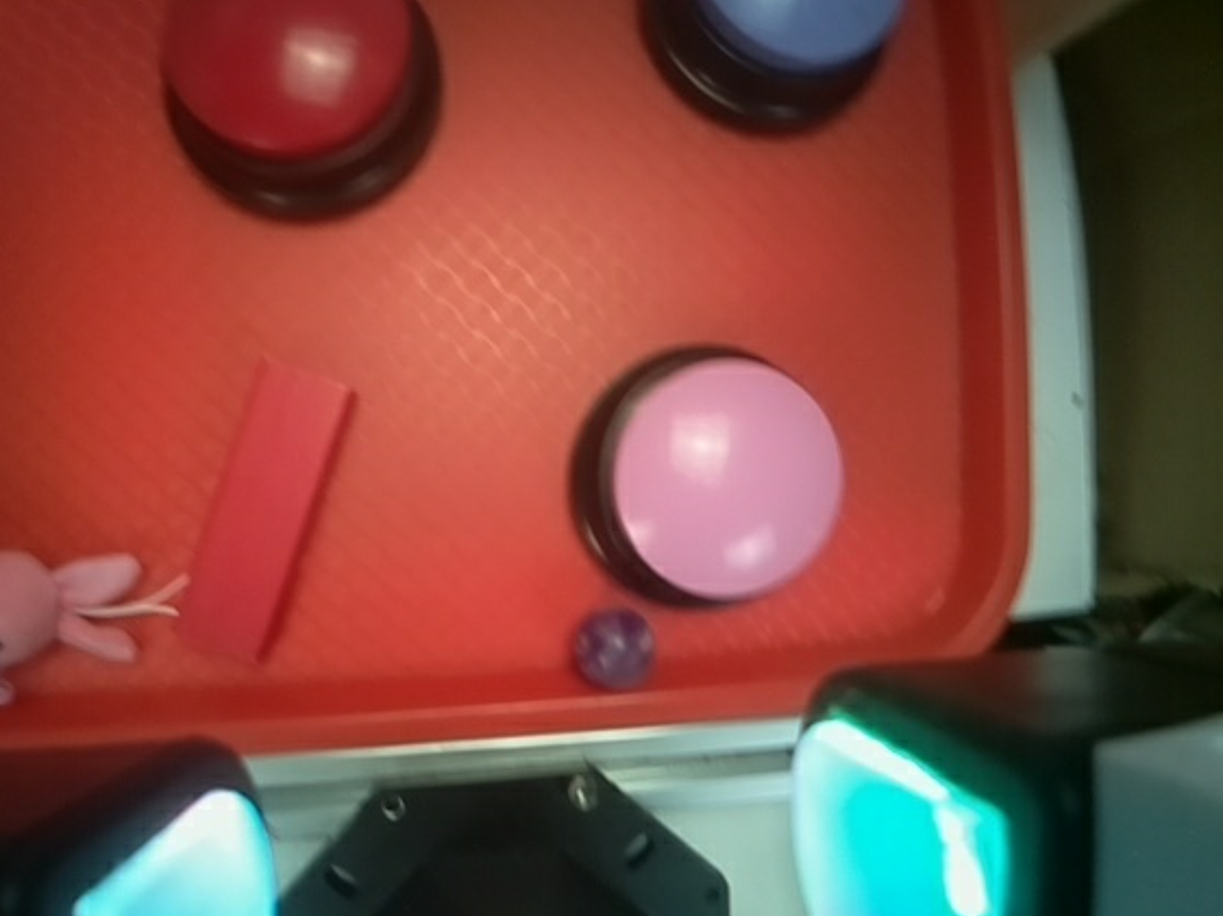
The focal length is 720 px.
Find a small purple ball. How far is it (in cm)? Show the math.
Location: (612, 647)
Opposite edges: (573, 650), (653, 650)
Size in pixels = 653 - 573 = 80 px
Real size ≈ 2.5 cm
Depth = focal length · real size / size in pixels = 720 · 2.5 / 80 = 22.5 cm
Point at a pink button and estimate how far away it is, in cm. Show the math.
Location: (719, 477)
Opposite edges: (672, 370), (780, 586)
Size in pixels = √((780 - 672)² + (586 - 370)²) = 241 px
Real size ≈ 7.2 cm
Depth = focal length · real size / size in pixels = 720 · 7.2 / 241 = 21.5 cm
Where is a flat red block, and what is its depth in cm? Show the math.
Location: (268, 508)
Opposite edges: (214, 655), (309, 375)
Size in pixels = √((309 - 214)² + (655 - 375)²) = 296 px
Real size ≈ 9.1 cm
Depth = focal length · real size / size in pixels = 720 · 9.1 / 296 = 22.1 cm
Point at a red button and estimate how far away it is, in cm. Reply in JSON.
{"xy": [297, 66], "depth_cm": 18.9}
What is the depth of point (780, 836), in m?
0.254
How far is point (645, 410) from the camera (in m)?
0.207
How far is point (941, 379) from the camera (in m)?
0.251
